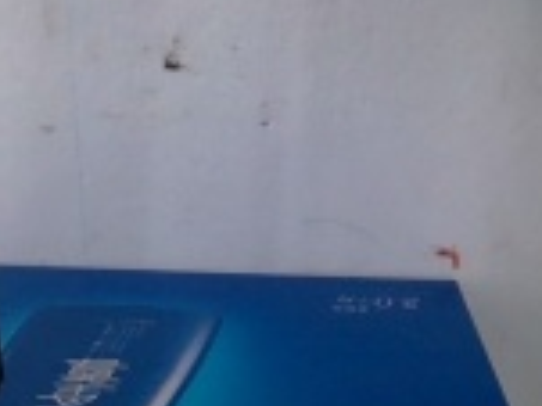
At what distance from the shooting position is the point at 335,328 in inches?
10.58

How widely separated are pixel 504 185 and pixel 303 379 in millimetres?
128

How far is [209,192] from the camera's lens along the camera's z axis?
0.319 meters

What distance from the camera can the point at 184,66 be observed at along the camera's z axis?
0.307 m

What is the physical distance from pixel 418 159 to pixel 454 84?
0.106 feet

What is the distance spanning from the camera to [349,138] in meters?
0.309

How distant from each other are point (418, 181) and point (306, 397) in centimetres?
12.1

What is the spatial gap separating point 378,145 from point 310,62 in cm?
4.2

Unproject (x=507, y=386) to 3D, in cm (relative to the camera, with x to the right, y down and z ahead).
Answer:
(10.2, 7.9, 32.9)

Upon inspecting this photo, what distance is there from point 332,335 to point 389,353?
0.023 metres

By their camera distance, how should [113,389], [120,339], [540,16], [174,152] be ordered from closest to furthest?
[113,389] → [120,339] → [540,16] → [174,152]

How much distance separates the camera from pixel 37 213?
12.84 inches

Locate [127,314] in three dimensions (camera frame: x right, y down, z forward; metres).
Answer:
(-0.051, 0.040, 0.279)

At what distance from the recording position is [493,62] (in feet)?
0.979

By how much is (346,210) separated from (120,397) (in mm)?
131

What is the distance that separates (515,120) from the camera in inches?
11.94

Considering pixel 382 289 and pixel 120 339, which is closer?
pixel 120 339

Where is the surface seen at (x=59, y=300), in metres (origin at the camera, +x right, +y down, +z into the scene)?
(-0.079, 0.037, 0.295)

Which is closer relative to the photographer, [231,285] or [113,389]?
[113,389]

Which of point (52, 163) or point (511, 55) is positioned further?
point (52, 163)

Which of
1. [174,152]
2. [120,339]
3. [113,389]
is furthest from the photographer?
[174,152]

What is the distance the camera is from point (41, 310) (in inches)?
11.19

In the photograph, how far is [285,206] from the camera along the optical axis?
31.8cm
